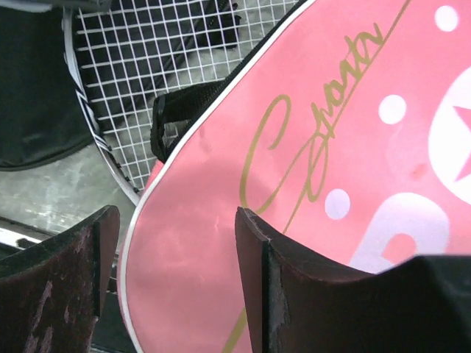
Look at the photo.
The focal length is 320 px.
If the camera pans left, does the pink cover at pixel (362, 106) leave the frame later or earlier than whatever is at the centre right now?
Earlier.
Reading the photo left to right like a line of English text, do you come to the pink cover at pixel (362, 106) after or before the photo's centre?
After.
